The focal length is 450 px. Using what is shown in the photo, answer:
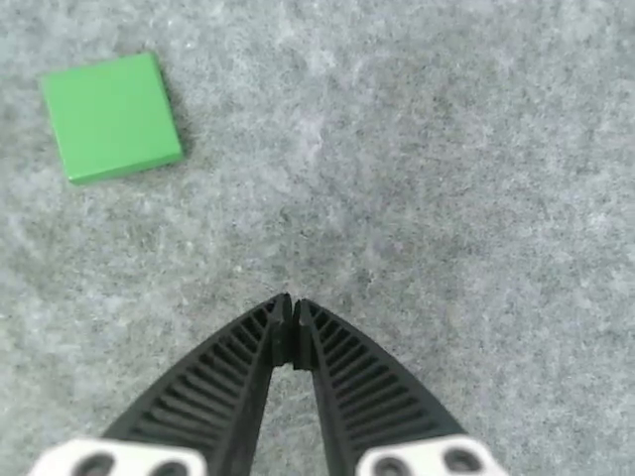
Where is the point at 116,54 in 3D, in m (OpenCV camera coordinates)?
(-0.066, -0.060, 0.152)

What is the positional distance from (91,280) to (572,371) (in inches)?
6.44

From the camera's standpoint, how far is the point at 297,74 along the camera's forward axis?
157 mm

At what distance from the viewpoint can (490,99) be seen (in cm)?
16.4

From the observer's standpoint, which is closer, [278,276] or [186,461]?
[186,461]

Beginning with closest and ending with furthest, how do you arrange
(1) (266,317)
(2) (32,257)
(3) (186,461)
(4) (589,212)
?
(3) (186,461)
(1) (266,317)
(2) (32,257)
(4) (589,212)

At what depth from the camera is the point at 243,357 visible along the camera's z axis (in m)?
0.105

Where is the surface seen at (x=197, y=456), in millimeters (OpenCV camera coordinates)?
(-19, 36, 73)

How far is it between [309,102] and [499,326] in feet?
0.331

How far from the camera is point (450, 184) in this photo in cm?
15.9

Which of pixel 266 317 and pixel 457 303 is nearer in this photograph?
pixel 266 317

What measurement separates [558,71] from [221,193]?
0.430 feet

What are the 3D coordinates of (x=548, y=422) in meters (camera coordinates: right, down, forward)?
(0.080, 0.065, 0.153)

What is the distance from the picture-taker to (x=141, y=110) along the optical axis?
14.3 centimetres

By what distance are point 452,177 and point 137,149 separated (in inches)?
4.18

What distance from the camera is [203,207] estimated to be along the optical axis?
14.9 cm

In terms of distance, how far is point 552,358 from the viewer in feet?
0.511

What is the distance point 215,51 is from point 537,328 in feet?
0.480

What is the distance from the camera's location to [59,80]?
0.463 ft

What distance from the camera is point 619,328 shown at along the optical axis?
0.524 feet

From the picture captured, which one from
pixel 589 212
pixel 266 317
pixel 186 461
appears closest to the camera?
pixel 186 461

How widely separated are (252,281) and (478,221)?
3.20 inches
